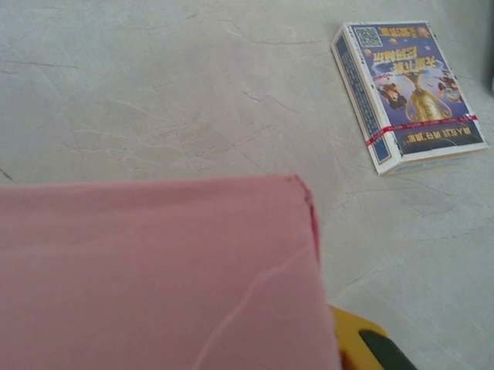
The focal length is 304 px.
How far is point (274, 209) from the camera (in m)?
0.137
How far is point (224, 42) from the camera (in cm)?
17.4
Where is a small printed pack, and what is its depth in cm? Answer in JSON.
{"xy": [410, 92], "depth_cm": 16.3}
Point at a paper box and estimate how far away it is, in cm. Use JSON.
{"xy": [155, 270], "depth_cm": 11.4}
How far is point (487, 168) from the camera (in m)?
0.180
